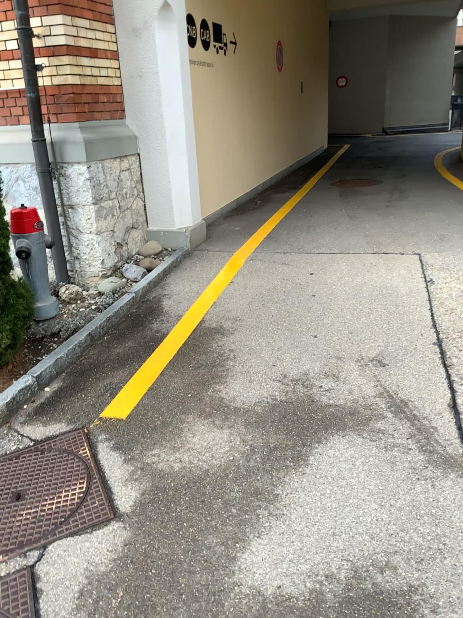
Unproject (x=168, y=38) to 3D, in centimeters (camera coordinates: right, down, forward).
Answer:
(-55, -235, 456)

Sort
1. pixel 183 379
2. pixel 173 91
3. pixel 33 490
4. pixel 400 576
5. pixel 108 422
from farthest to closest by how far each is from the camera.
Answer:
1. pixel 173 91
2. pixel 183 379
3. pixel 108 422
4. pixel 33 490
5. pixel 400 576

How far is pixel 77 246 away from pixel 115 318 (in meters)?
1.00

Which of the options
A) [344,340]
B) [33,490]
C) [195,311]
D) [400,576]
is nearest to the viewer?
[400,576]

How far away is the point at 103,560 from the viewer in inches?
73.7

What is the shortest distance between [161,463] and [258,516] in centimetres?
55

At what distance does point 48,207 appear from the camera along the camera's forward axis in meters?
4.29

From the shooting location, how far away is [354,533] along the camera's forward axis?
1.88 meters

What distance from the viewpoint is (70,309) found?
3.96 m

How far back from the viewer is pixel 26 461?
8.01 feet

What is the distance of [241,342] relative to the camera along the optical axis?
3.35 meters

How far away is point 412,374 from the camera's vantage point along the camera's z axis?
9.28ft

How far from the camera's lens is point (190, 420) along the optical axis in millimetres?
2625

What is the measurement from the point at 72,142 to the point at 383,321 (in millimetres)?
2861

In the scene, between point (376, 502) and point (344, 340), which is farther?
point (344, 340)

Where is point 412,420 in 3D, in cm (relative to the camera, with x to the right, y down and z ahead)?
(87, 57, 246)

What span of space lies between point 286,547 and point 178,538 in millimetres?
410

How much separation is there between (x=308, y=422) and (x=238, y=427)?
346mm

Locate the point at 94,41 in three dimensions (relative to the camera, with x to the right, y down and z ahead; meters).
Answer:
(-1.14, -2.18, 4.27)

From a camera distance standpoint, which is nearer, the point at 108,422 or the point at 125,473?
the point at 125,473

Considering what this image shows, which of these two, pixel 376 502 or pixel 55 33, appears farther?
pixel 55 33

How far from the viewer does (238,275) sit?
14.7 ft

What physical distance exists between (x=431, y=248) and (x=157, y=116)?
9.28ft
